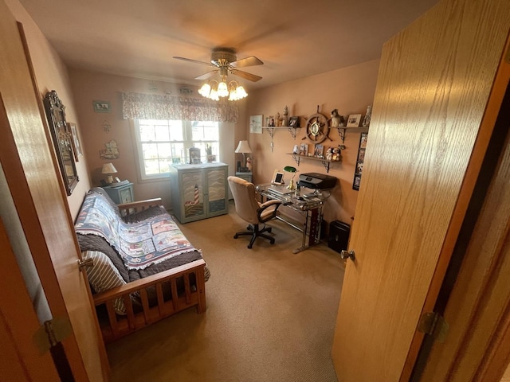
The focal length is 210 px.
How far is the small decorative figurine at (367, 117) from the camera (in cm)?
232.2
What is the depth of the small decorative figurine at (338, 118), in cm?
269.3
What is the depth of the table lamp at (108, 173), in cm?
311.7
